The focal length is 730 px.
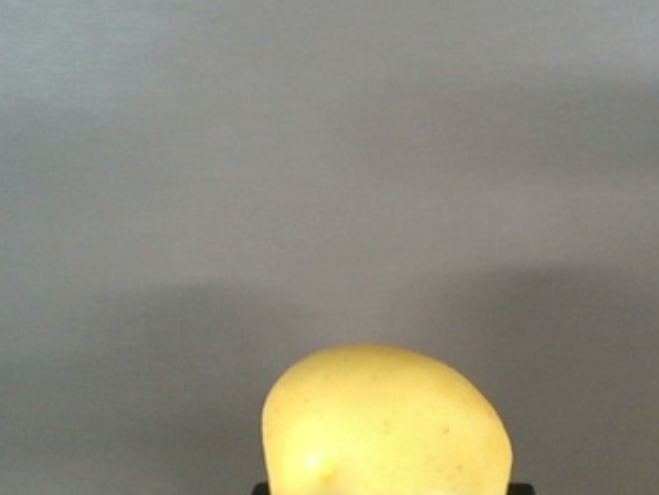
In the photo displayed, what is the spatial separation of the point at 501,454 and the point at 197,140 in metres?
0.150

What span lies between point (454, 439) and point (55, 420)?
18.1 cm

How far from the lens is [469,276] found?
0.805 feet

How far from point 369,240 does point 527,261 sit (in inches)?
2.13

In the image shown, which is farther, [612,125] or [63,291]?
[63,291]

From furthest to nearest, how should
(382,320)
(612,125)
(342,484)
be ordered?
(382,320), (612,125), (342,484)

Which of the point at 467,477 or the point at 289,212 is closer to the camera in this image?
the point at 467,477

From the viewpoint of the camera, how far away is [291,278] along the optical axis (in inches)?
9.85

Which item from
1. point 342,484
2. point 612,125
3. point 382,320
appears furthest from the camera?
point 382,320

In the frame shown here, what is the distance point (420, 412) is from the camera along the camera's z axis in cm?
13.3

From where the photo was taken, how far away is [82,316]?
259 millimetres

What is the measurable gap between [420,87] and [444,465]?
138 mm

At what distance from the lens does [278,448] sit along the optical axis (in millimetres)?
139

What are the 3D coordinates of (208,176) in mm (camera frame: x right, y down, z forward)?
(-38, -23, 245)

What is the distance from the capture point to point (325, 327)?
0.831 feet

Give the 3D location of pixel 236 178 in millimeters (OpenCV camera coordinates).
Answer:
(-29, -22, 245)

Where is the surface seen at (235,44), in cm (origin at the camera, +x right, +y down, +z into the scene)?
(-2.8, -6.3, 23.6)

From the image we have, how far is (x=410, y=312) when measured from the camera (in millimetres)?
250

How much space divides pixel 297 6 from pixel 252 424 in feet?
0.463

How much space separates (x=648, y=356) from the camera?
0.246m

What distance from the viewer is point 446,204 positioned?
0.241 meters

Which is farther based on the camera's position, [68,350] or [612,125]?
[68,350]

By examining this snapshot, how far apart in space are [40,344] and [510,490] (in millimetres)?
176
